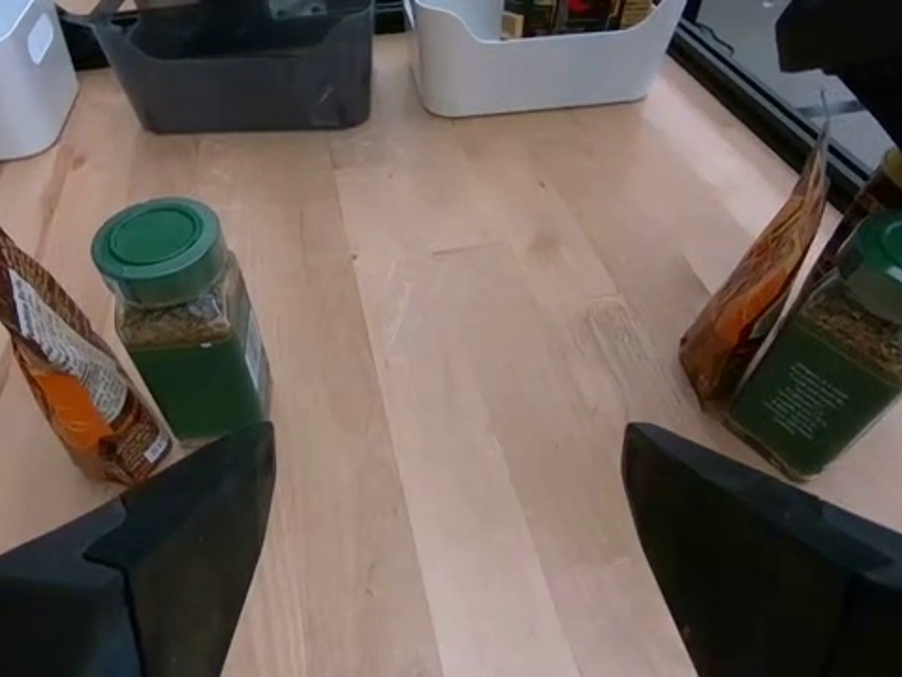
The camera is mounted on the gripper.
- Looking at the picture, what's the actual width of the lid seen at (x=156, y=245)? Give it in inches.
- approx. 1.6 in
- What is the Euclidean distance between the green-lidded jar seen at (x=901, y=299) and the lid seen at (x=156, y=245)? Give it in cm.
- approx. 24.7 cm
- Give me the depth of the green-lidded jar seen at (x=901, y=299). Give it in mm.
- approx. 196 mm
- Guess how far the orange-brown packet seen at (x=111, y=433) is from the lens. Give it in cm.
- approx. 23.8 cm
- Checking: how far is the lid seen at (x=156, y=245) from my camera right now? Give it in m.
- approx. 0.211 m
